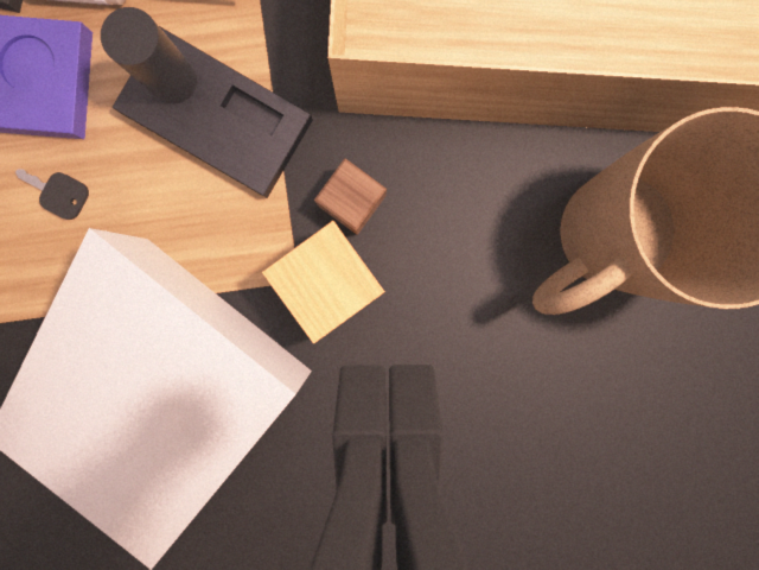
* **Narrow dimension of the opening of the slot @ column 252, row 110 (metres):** 0.014 meters
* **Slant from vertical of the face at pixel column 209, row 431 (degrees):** 67°
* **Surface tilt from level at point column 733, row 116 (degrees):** 88°
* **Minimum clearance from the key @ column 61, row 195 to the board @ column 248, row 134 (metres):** 0.048 meters
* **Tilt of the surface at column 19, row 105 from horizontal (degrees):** 0°
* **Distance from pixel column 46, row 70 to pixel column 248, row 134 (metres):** 0.124 meters
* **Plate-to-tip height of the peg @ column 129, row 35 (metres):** 0.056 meters
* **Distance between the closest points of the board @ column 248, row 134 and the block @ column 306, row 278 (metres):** 0.040 meters
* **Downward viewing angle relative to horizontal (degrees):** 89°
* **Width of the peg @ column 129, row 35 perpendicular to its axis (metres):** 0.028 meters
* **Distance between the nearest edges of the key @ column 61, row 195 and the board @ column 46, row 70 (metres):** 0.021 meters
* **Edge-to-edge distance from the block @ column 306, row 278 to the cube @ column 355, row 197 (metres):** 0.004 meters
